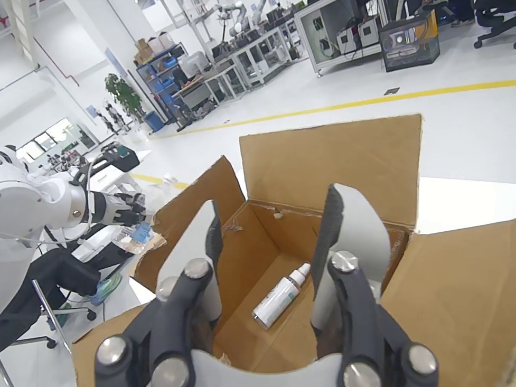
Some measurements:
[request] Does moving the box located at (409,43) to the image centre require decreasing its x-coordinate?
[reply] yes
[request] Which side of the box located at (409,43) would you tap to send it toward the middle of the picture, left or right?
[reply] right
